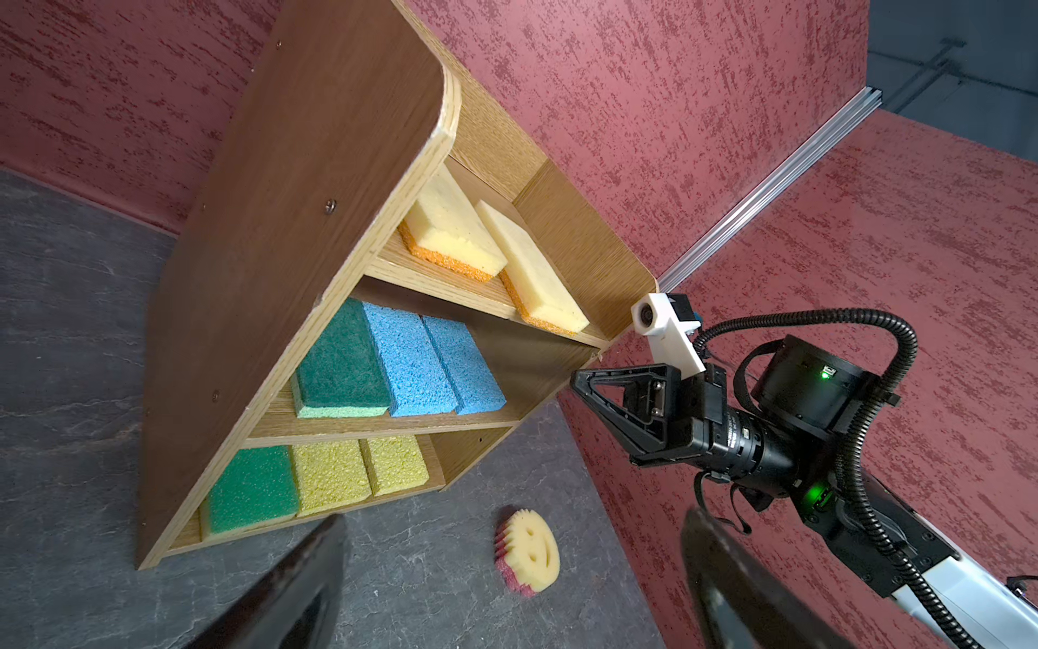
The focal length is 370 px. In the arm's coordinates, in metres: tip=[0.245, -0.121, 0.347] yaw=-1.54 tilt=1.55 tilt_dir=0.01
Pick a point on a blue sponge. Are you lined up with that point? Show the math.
Blue sponge: at (473, 384)
Spot straight below the gripper: below the image
Error right in the image ≈ 0.080 m
Error up in the image ≈ 0.280 m
Image right, in the arm's axes = (cos(yaw), sin(yaw)) = (cos(-1.54), sin(-1.54)) = (0.031, -1.000)
Image up, in the arm's axes = (-sin(yaw), cos(yaw)) = (1.000, 0.031)
Move = error right × image right + error up × image up = 0.080 × (0.031, -1.000) + 0.280 × (1.000, 0.031) = (0.282, -0.071) m
Goal = tip + move = (0.245, -0.121) + (0.282, -0.071) = (0.527, -0.192) m
Distance to move = √(0.282² + (-0.071)²) = 0.291 m
Lined up (within 0.02 m)? 0.291 ≥ 0.02, so no
